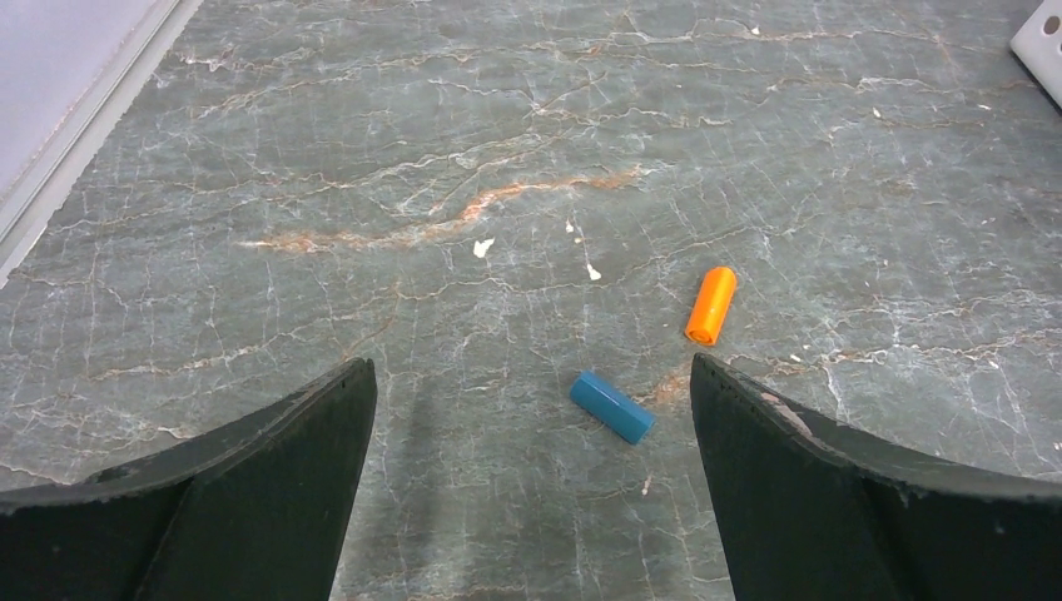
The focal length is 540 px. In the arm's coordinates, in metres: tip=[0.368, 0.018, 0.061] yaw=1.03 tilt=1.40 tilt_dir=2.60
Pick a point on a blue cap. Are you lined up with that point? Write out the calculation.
Blue cap: pixel (595, 395)
Going straight down, the gripper lands at: (530, 425)
Offset right in the image ~ 0.022 m
Offset up in the image ~ 0.008 m
Image right, in the arm's axes = (cos(yaw), sin(yaw)) = (cos(1.03), sin(1.03)) = (0.515, 0.857)
Image up, in the arm's axes = (-sin(yaw), cos(yaw)) = (-0.857, 0.515)
Move = offset right * image right + offset up * image up = 0.022 * (0.515, 0.857) + 0.008 * (-0.857, 0.515) = (0.004, 0.023) m
Goal = tip + move = (0.368, 0.018) + (0.004, 0.023) = (0.372, 0.041) m
Length of the move = sqrt(0.004**2 + 0.023**2) = 0.023 m
Lined up (within 0.02 m)? 0.023 >= 0.02, so no
